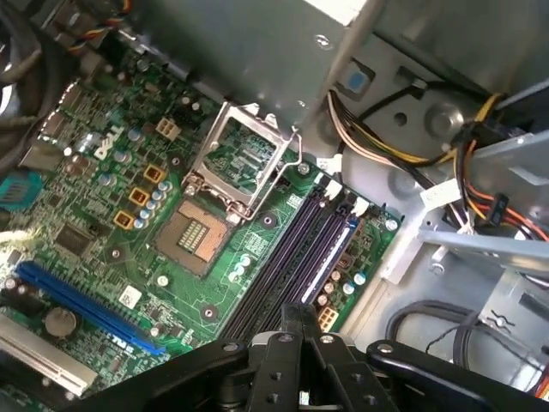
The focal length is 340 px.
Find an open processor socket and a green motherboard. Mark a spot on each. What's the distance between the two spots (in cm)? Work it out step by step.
Open processor socket: pixel (202, 233), depth ≈ 23.1 cm
Green motherboard: pixel (104, 215), depth ≈ 23.1 cm
Gap in the image plane ≈ 6.8 cm
Depth gap = 23.1 - 23.1 = 0.0 cm
Straight-line distance = √(gap in the image plane² + depth gap²) = √(6.8² + 0.0²) = 6.8 cm
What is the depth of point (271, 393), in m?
0.080
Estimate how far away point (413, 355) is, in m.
0.103
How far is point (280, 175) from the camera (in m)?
0.216
